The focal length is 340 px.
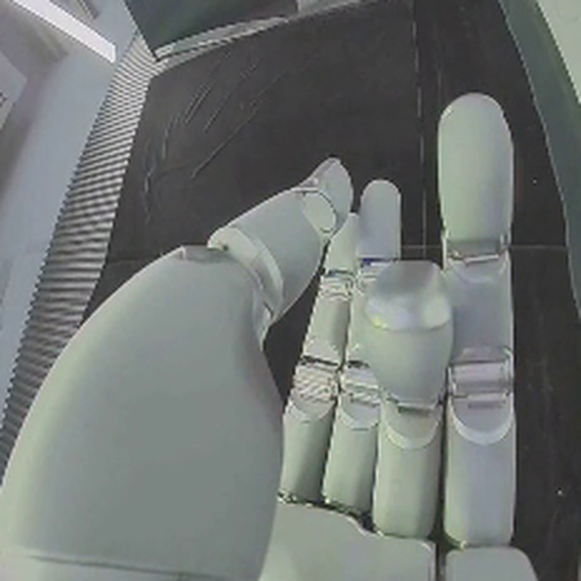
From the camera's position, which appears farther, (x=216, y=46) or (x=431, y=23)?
(x=216, y=46)

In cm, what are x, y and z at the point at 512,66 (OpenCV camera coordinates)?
(62.4, -49.7, 76.8)

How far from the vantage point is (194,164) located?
1048 mm

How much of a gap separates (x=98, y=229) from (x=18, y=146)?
852mm

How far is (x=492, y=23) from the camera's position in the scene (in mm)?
818

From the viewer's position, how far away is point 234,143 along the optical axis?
39.43 inches

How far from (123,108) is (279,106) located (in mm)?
846

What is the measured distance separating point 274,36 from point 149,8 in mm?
478

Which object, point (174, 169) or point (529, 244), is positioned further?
point (174, 169)

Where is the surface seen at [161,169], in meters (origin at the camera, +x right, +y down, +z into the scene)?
(-0.446, -0.346, 1.107)

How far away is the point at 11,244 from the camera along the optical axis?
1325mm

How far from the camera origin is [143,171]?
3.759 feet

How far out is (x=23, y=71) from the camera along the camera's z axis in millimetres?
1416

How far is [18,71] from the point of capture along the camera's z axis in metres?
1.289

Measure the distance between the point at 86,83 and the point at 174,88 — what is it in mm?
767

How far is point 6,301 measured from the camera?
4.170 ft

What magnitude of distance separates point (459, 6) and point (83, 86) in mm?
1800

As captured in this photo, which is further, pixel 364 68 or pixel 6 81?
pixel 6 81

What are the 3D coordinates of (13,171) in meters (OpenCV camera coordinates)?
(-1.423, -0.519, 1.356)

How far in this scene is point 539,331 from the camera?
24.83 inches

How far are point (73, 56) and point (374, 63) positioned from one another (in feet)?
5.940

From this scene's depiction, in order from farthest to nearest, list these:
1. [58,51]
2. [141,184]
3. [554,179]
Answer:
[58,51], [141,184], [554,179]

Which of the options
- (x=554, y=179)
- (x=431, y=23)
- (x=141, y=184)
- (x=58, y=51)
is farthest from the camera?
(x=58, y=51)
